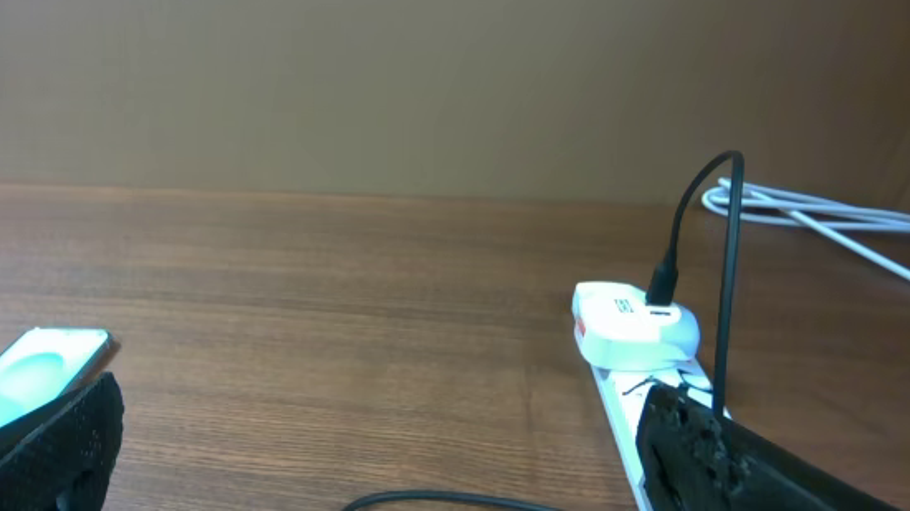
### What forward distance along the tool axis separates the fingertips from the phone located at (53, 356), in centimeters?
22.4 cm from the fingertips.

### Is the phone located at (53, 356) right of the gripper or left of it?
I'd say left.

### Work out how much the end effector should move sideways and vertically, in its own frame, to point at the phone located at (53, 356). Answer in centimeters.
Shift 23.1 cm to the left and 17.6 cm down.

